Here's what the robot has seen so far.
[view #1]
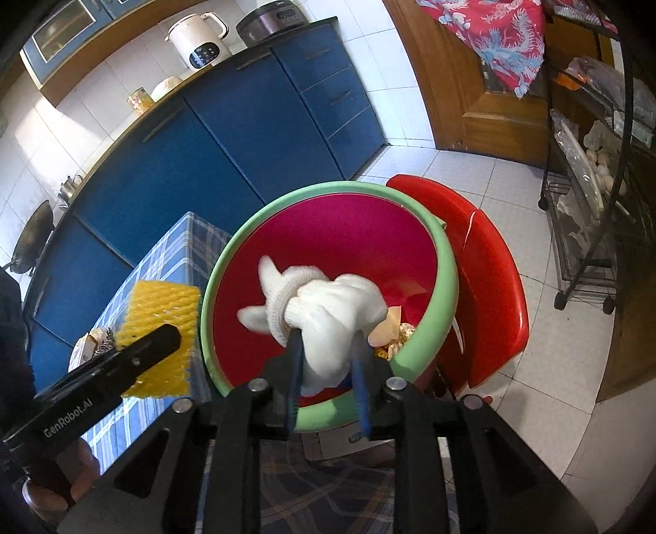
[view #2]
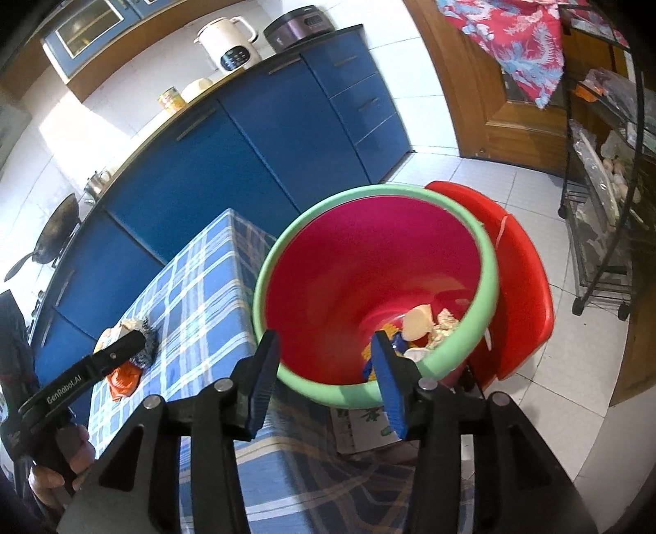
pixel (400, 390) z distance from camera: 7.4 centimeters
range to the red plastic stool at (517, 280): 21.2 centimeters
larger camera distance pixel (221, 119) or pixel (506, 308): Pixel (221, 119)
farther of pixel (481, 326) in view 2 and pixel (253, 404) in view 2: Pixel (481, 326) in view 2
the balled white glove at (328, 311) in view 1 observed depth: 12.0 centimeters
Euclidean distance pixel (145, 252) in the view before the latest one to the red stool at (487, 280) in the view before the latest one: 82.6 centimeters
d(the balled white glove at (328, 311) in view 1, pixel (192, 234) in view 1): 33.9 centimeters
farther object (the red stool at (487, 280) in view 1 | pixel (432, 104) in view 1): Pixel (432, 104) in view 1
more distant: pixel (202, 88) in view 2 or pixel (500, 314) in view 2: Pixel (202, 88) in view 2
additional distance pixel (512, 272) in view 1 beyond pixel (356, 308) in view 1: 4.8 centimeters
